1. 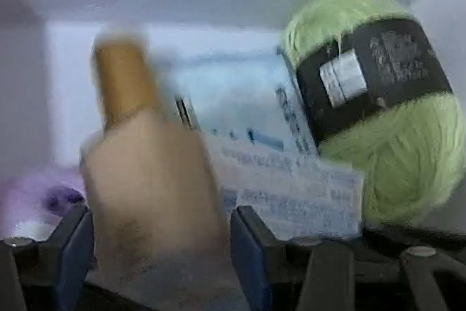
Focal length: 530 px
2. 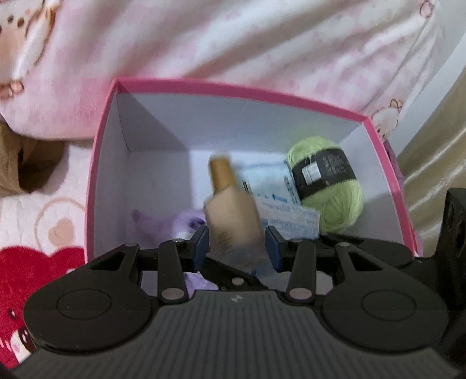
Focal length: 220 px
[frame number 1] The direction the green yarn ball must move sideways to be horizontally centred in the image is left.
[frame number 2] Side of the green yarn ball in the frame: right.
